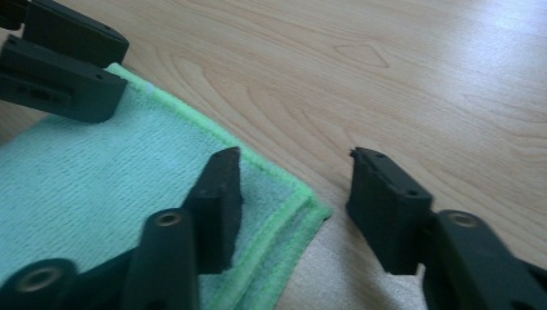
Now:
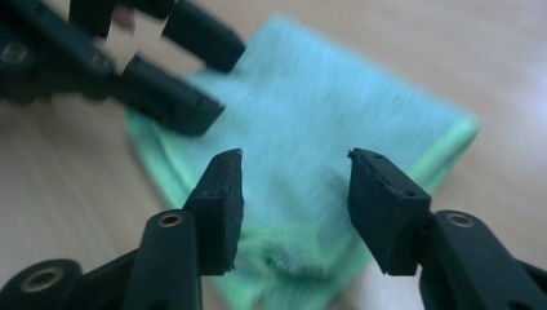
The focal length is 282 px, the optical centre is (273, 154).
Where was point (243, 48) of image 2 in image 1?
moved
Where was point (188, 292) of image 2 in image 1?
on the gripper
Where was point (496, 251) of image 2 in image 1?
on the gripper
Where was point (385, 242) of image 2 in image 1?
on the gripper
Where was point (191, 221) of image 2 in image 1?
on the gripper
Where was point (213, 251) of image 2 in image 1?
on the gripper
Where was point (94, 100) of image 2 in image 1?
moved
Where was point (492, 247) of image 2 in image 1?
on the gripper
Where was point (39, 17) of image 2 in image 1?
moved
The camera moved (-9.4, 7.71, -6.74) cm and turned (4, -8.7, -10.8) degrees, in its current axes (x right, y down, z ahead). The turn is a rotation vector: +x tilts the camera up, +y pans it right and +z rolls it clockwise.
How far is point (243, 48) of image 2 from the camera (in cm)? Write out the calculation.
Same point in image 1: it moved, so can't triangulate
Depth by eye ≈ 14.8 cm
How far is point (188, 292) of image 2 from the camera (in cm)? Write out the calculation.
Same point in image 1: it moves with the camera, so can't triangulate
Depth by eye ≈ 4.5 cm
